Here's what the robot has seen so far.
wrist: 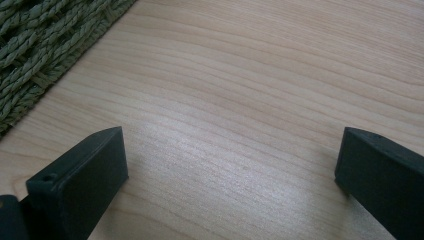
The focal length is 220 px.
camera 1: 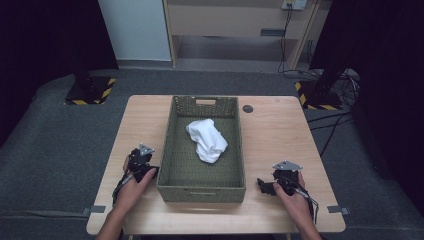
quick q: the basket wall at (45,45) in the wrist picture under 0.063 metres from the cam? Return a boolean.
False

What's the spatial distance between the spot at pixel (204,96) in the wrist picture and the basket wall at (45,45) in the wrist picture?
approx 0.081 metres

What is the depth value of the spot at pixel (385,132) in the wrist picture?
Depth: 0.106 metres.

